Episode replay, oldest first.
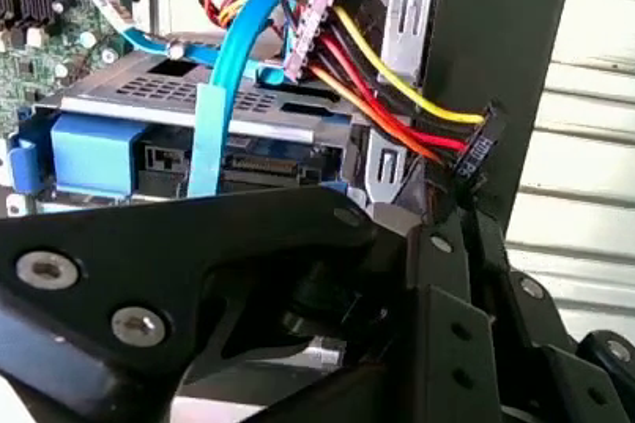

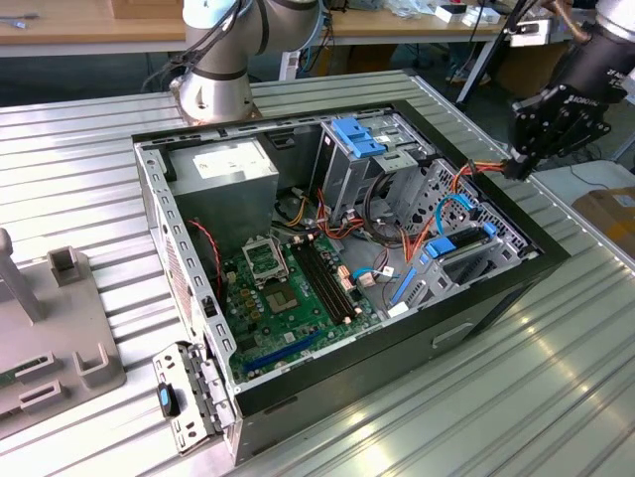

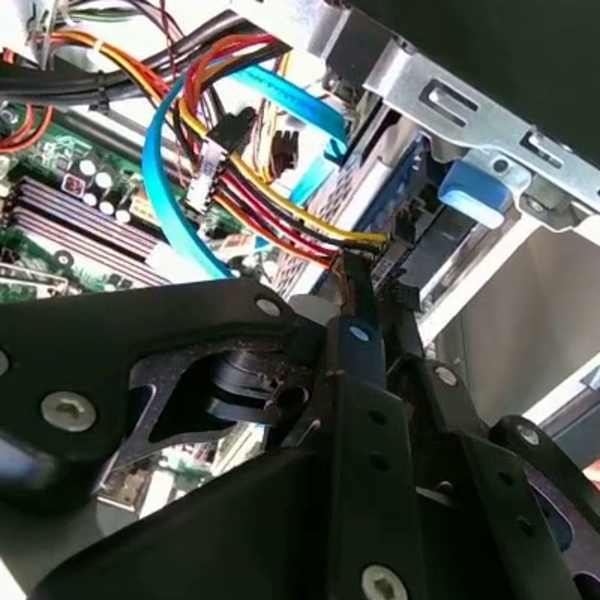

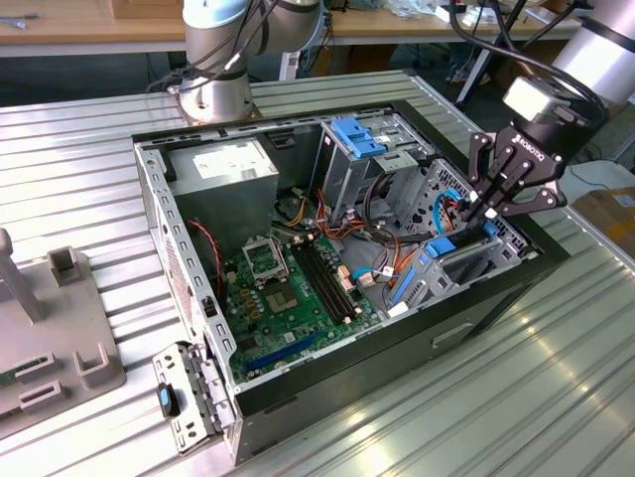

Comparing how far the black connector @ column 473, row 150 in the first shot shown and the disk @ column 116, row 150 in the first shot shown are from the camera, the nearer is the black connector.
